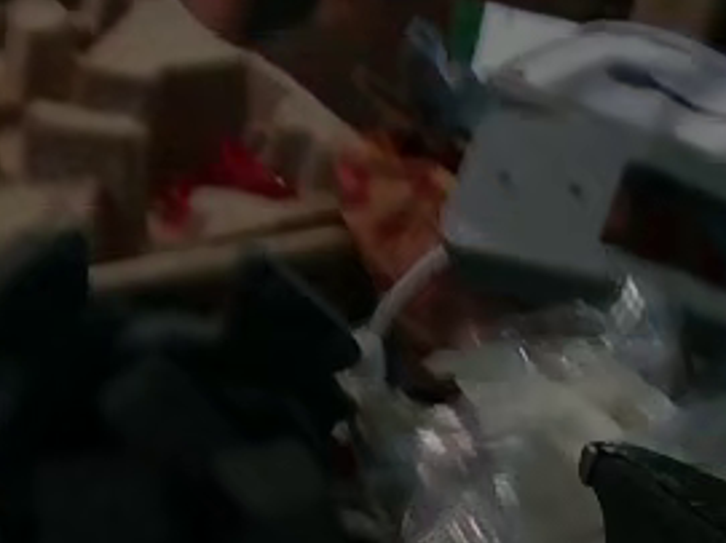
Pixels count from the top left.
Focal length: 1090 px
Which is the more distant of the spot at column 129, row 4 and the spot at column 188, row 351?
The spot at column 129, row 4.
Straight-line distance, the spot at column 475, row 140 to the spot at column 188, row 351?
12.5 cm.
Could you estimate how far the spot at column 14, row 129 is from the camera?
42.5 cm.
